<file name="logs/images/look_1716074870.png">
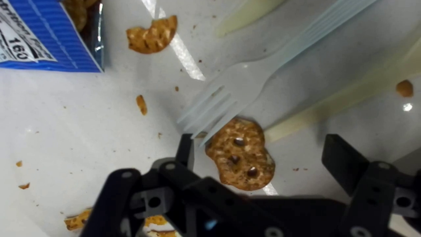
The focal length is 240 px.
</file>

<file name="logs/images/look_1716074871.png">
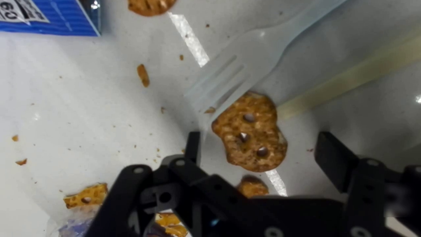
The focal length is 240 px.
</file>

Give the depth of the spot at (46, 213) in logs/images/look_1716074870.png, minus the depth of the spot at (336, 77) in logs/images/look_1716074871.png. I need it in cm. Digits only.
5.4
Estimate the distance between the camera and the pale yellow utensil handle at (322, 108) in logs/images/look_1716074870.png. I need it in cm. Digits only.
15.9
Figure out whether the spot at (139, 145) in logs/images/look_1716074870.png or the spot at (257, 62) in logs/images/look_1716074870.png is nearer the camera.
spot at (257, 62) in logs/images/look_1716074870.png
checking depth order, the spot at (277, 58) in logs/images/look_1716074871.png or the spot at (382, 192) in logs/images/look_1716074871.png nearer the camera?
spot at (382, 192) in logs/images/look_1716074871.png
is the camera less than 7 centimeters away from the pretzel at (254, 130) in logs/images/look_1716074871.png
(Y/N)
N
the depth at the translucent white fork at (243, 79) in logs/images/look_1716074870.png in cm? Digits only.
15.3
